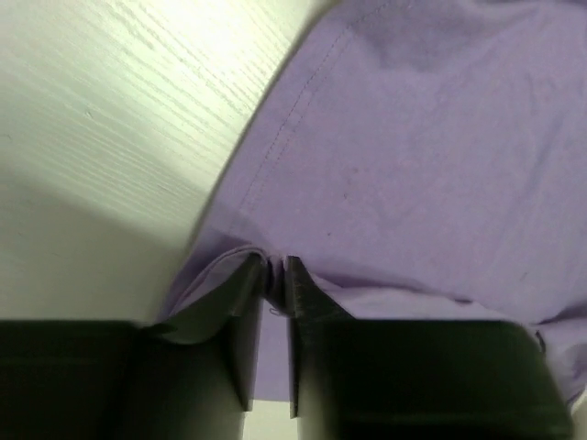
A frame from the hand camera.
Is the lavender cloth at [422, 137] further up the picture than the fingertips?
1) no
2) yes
2

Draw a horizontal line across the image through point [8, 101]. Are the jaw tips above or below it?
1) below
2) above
1

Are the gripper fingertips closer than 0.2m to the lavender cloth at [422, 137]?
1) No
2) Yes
2

